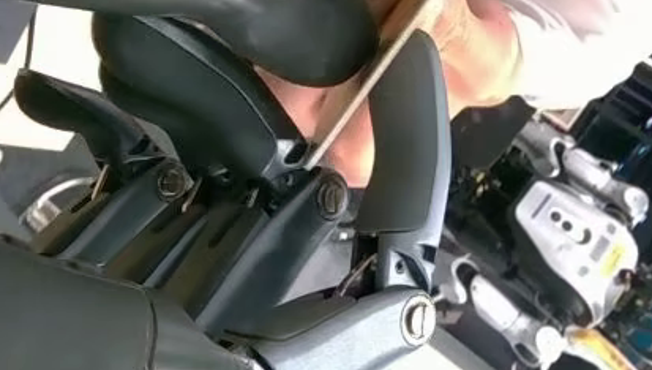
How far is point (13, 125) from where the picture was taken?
1.790 ft

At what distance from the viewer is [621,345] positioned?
1.907 m

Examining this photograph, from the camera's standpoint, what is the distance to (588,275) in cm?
183.7

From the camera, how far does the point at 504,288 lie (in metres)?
1.906

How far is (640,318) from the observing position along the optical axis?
74.43 inches

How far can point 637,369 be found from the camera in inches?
73.62
